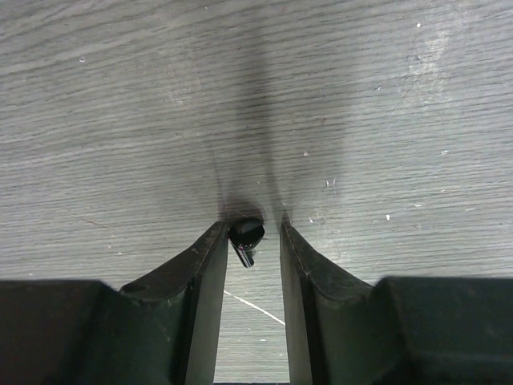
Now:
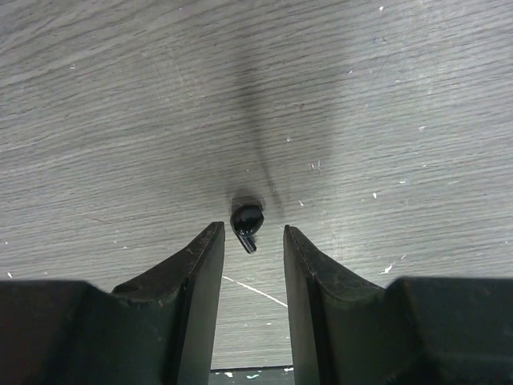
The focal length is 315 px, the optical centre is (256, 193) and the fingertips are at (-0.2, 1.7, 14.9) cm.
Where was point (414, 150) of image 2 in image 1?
[434, 174]
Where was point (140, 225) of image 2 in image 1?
[138, 232]
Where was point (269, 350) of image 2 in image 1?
[260, 367]
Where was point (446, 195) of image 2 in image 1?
[460, 221]
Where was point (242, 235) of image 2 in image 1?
[241, 249]
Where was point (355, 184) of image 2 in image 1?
[369, 204]
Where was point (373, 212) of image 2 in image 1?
[384, 234]
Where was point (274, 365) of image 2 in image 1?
[264, 382]
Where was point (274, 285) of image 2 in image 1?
[272, 302]
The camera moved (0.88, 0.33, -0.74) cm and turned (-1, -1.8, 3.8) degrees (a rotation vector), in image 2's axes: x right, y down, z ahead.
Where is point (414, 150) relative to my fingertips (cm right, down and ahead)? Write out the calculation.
Same point in image 1: (434, 174)
Lens distortion: small
With the camera's turn undone = (434, 174) rotated by (1, 1.8, -3.8) degrees = (446, 156)
Parallax in x = 446 - 414 = 32 px
Pixels from centre = 446 - 256 = 190 px
Depth = (focal length × move right - pixels from centre × move ahead) / parallax = (315 × 0.88 - 190 × (-0.74)) / 32 = (277.2 - (-140.6)) / 32 = 417.8 / 32 = 13.1 cm
Right of the camera = (x - centre x) × depth / focal length = (414 - 256) × 13.1 / 315 = 6.6 cm
Down from the camera = (y - centre y) × depth / focal length = (150 - 193) × 13.1 / 315 = -1.8 cm
From the fingertips = (right, down, depth) - fingertips = (6.6, -1.8, 13.1) - (-0.2, 1.7, 14.9) = (6.8, -3.5, -1.8) cm
Between the fingers? no
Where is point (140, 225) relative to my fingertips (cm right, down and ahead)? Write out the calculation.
Same point in image 1: (138, 232)
Lens distortion: small
With the camera's turn undone = (138, 232) rotated by (1, 1.8, -3.8) degrees = (152, 233)
Parallax in x = 152 - 140 = 12 px
Pixels from centre = 152 - 256 = -104 px
Depth = (focal length × move right - pixels from centre × move ahead) / parallax = (315 × 0.88 - (-104) × (-0.74)) / 12 = (277.2 - 76.96) / 12 = 200.24 / 12 = 16.7 cm
Right of the camera = (x - centre x) × depth / focal length = (140 - 256) × 16.7 / 315 = -6.1 cm
Down from the camera = (y - centre y) × depth / focal length = (225 - 193) × 16.7 / 315 = 1.7 cm
From the fingertips = (right, down, depth) - fingertips = (-6.1, 1.7, 16.7) - (-0.2, 1.7, 14.9) = (-5.9, 0.0, 1.8) cm
Between the fingers? no
